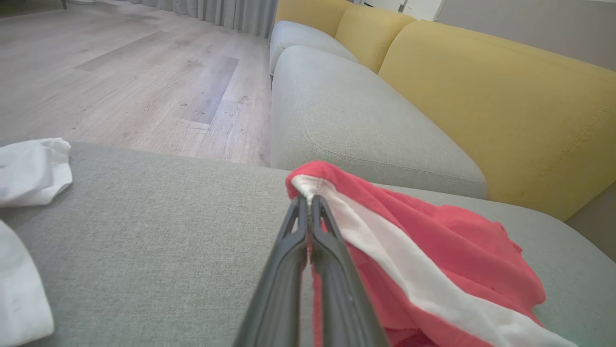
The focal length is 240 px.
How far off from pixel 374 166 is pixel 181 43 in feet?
7.03

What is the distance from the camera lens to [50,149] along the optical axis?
8.83 inches

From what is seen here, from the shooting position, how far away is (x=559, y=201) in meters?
0.62

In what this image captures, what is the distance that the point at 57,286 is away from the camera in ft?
0.48

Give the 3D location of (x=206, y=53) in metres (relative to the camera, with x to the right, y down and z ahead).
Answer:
(-0.819, -1.053, 1.862)

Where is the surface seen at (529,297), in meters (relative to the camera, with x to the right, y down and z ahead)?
(0.218, 0.111, 0.220)

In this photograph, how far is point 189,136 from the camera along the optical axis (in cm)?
96.3

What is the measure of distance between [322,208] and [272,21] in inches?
141.12

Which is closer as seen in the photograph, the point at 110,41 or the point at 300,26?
the point at 110,41

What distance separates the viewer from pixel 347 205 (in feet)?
0.38

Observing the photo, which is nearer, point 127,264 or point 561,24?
point 127,264

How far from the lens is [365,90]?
830mm

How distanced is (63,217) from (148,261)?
0.292 feet

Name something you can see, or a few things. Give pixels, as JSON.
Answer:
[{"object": "garment", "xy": [433, 250]}]

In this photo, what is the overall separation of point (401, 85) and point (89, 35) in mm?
2030

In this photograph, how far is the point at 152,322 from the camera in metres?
0.15

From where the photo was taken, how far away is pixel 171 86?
1258mm

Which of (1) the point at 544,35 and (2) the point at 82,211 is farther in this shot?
(1) the point at 544,35
